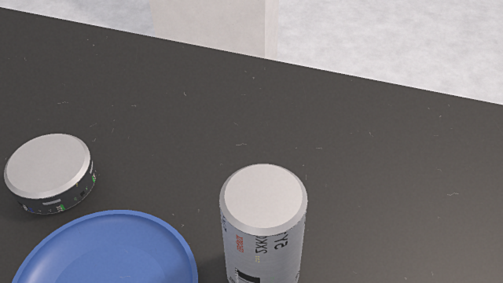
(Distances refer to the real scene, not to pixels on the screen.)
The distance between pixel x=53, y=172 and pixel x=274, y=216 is 25.7 centimeters.
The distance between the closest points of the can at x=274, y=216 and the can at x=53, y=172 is 16.6 centimeters.
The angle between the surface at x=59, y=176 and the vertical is 90°.
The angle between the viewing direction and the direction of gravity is 42°.
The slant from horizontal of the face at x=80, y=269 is 0°.
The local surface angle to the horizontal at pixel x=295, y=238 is 90°.
